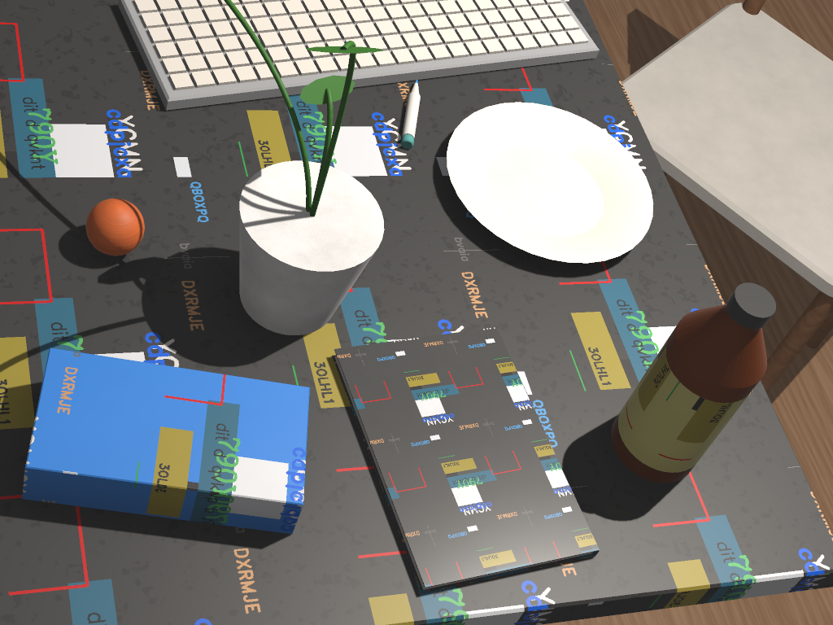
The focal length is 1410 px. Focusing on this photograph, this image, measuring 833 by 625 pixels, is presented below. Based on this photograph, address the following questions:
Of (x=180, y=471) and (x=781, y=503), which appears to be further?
(x=781, y=503)

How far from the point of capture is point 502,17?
4.402 feet

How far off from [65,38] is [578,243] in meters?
0.466

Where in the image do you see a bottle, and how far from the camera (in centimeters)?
(694, 386), 97.8 centimeters

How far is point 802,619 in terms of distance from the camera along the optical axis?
205.9cm

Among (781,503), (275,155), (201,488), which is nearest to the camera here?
(201,488)

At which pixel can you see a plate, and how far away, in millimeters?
(550, 182), 1231 millimeters

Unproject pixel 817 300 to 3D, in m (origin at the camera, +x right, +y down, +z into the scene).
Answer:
(0.533, -0.016, 1.878)

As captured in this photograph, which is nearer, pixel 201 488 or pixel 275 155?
pixel 201 488

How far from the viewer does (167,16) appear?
1.216m

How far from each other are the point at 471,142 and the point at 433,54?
10.8cm

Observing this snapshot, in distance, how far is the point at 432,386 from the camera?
1.051m

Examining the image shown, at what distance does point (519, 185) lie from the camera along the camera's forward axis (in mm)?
1219

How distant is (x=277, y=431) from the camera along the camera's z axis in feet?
3.127

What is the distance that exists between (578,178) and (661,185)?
0.274ft

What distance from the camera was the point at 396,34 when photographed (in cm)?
128.1

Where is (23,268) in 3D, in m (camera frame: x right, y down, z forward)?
(-0.287, -0.032, 1.031)

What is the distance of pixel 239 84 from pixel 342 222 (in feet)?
0.790

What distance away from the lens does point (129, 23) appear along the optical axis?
1210 millimetres
